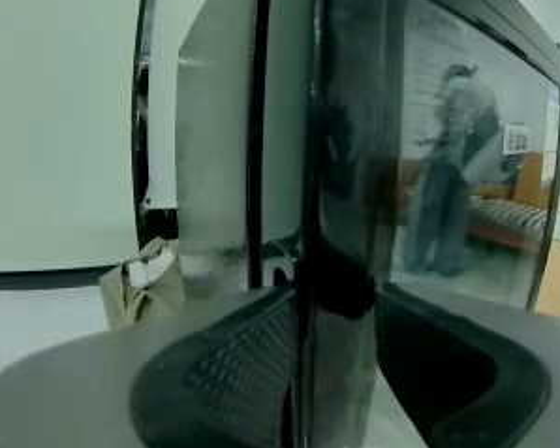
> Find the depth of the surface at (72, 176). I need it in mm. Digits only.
726
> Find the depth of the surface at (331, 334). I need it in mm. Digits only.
113
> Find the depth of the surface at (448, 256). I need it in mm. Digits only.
132
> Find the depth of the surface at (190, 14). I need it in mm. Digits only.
685
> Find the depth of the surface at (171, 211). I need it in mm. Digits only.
939
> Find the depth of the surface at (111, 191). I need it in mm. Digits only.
788
